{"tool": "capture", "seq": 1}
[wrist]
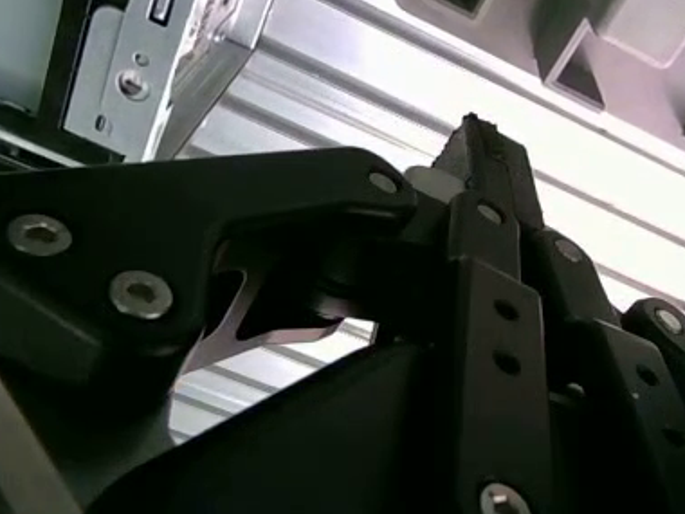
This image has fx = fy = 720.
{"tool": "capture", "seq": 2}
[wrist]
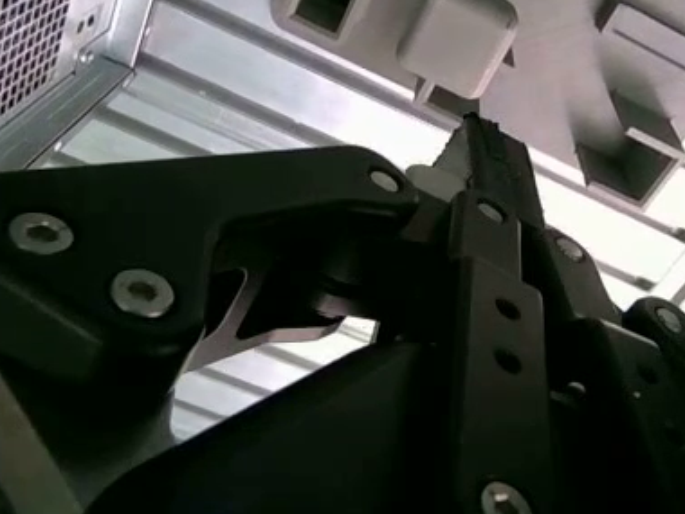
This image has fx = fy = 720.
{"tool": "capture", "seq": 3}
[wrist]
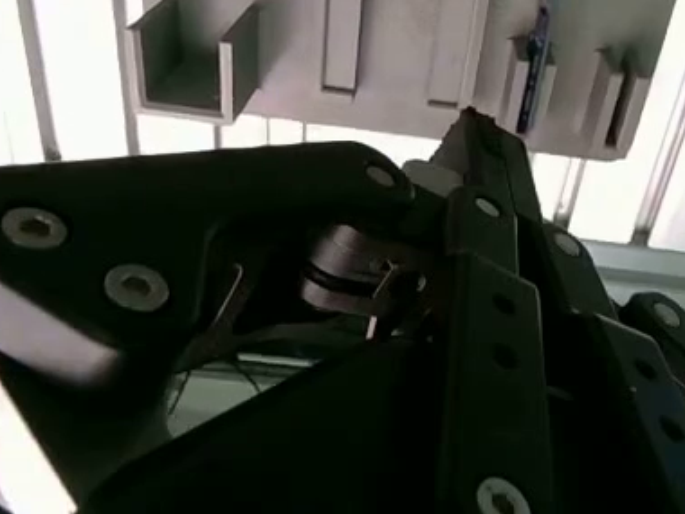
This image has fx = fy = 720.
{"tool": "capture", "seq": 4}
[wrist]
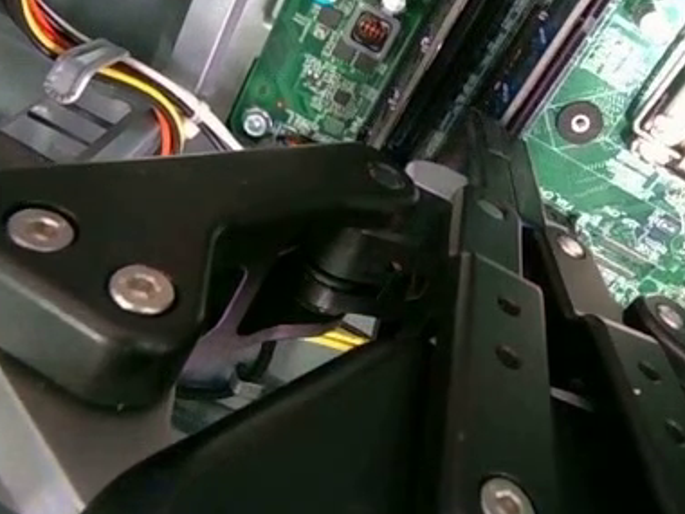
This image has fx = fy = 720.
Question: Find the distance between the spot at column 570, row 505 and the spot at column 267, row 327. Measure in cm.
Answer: approx 5.0 centimetres

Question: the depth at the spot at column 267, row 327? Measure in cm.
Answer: About 10.8 centimetres from the camera.

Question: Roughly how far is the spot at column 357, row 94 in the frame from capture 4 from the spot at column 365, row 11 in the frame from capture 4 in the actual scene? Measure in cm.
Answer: About 2.5 centimetres.

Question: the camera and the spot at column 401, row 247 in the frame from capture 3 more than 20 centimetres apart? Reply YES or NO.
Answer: NO

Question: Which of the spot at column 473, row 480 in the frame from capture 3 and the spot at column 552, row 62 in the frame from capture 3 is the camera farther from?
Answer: The spot at column 552, row 62 in the frame from capture 3 sits farther back.

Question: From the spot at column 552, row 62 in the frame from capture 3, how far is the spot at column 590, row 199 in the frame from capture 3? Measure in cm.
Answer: It's about 8.4 centimetres.

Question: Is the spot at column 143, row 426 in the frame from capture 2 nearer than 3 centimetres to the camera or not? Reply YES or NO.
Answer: NO

